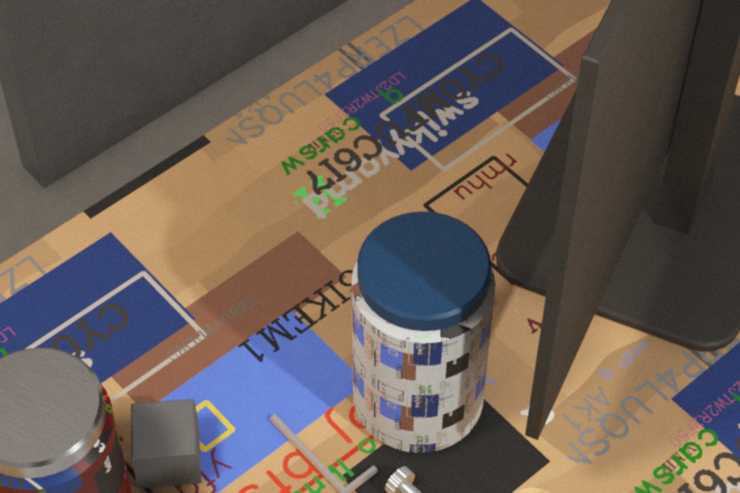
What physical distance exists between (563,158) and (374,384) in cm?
26.6

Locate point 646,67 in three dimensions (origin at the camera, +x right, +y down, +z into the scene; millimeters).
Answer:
(141, -91, 855)

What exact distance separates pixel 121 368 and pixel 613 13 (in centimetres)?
48.4

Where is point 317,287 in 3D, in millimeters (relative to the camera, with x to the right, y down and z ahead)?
(-35, 28, 1128)

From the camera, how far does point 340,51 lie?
4.119 feet

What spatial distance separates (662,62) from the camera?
90.9cm

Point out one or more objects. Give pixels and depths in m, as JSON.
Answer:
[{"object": "cube", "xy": [166, 443], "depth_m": 1.012}, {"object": "hex key", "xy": [319, 463], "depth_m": 1.043}]

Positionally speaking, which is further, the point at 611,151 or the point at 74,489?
the point at 74,489

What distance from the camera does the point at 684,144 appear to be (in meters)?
1.076

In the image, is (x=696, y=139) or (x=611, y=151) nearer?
(x=611, y=151)

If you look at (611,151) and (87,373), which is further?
(87,373)

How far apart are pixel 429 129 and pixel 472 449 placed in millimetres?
263

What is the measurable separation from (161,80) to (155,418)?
128.1cm

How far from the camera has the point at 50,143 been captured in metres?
2.176

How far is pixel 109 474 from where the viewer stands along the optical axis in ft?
3.103

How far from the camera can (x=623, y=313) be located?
1.104m

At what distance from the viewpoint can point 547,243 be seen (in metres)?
1.138

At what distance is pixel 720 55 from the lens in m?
1.004
